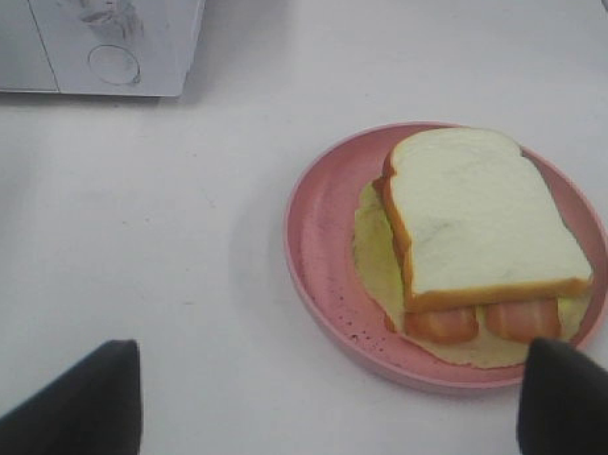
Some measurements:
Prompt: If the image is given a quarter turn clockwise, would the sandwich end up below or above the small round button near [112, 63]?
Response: below

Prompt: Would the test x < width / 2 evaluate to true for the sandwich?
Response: no

